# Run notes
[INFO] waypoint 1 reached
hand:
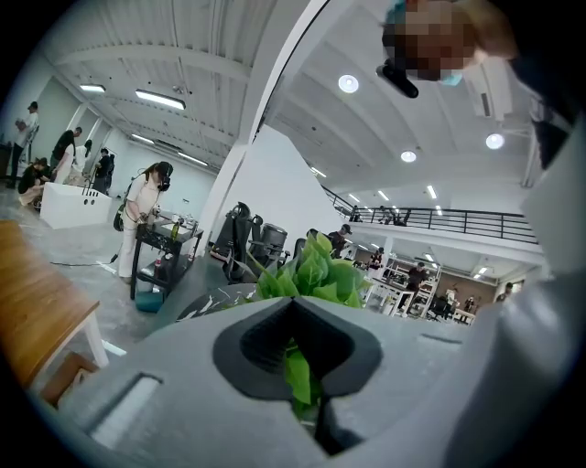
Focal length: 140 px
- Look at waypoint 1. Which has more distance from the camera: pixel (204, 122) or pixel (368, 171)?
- Pixel (368, 171).
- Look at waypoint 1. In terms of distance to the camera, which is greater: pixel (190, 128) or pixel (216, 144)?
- Pixel (216, 144).
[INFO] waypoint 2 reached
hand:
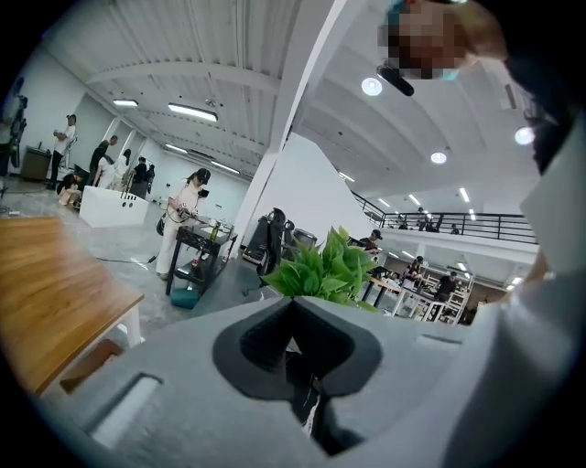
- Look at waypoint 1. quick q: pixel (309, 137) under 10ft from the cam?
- No.
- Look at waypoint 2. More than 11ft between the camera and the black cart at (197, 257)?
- No.
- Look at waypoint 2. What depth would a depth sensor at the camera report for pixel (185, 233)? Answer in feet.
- Roughly 4.1ft.
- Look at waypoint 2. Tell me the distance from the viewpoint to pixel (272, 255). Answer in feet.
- Roughly 5.0ft.
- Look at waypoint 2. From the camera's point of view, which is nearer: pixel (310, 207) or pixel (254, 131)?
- Pixel (254, 131).
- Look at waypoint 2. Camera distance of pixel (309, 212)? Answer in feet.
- Roughly 12.3ft.
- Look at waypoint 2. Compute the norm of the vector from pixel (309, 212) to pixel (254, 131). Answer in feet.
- Roughly 7.9ft.
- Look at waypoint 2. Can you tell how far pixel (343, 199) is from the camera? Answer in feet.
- Roughly 13.4ft.
